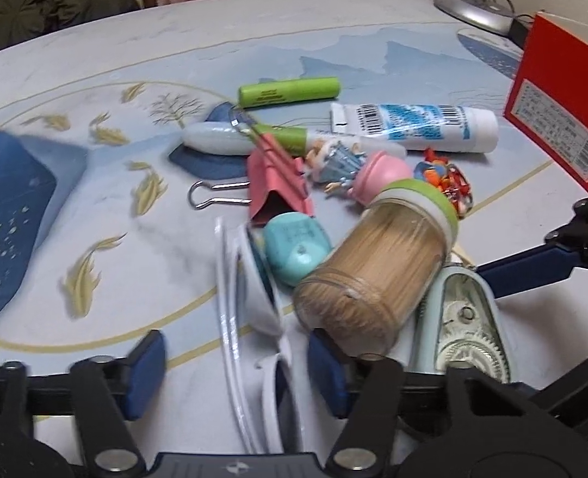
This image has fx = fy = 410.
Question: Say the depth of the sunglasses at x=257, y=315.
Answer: 6.3 inches

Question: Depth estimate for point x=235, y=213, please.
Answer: 8.7 inches

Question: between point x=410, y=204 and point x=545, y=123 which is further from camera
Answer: point x=545, y=123

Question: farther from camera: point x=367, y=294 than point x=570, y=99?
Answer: no

